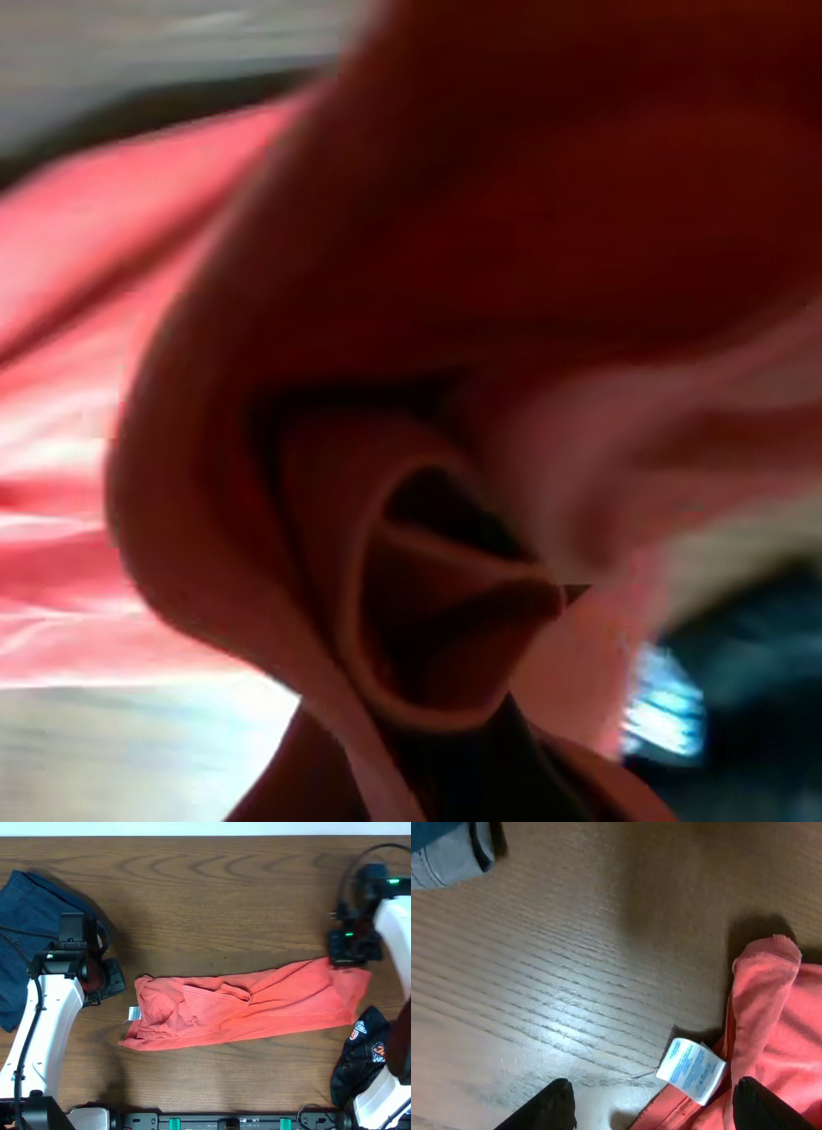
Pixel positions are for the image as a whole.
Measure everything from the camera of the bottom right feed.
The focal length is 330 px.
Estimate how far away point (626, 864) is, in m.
0.18
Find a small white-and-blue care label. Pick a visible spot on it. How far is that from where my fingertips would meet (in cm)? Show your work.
Where the fingertips would meet: at (651, 1095), depth ≈ 9.5 cm
Small white-and-blue care label: at (689, 1069), depth ≈ 20.1 cm
Ahead = object depth - fingertip depth = 20.1 - 9.5 = 10.6 cm
Right of the fingertips ≈ 2.2 cm
Down from the fingertips ≈ 2.2 cm
Total distance = √(ahead² + right² + down²) = √(10.6² + 2.2² + 2.2²) = 11.0 cm
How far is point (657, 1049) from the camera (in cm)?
20.6
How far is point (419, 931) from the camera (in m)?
0.18
